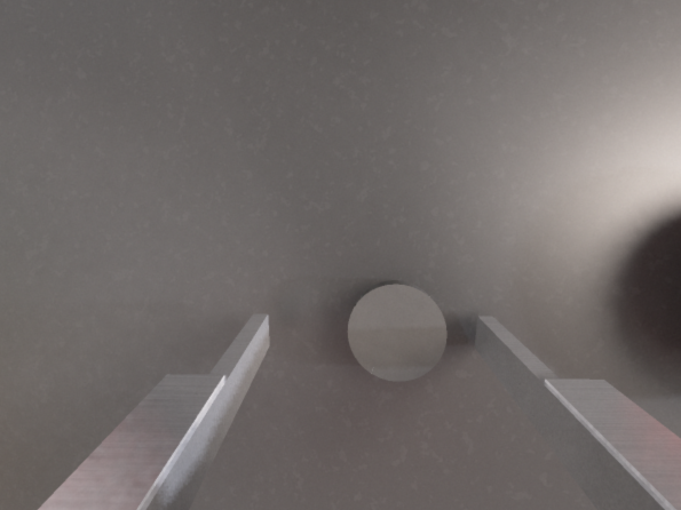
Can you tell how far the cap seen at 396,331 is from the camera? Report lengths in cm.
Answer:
approx. 12.4 centimetres
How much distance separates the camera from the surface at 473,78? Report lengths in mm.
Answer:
approx. 131 millimetres
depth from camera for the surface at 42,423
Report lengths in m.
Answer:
approx. 0.168 metres
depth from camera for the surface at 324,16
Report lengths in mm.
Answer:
approx. 140 millimetres
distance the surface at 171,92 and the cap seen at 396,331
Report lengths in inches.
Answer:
approx. 6.1 inches
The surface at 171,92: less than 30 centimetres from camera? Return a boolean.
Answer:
true
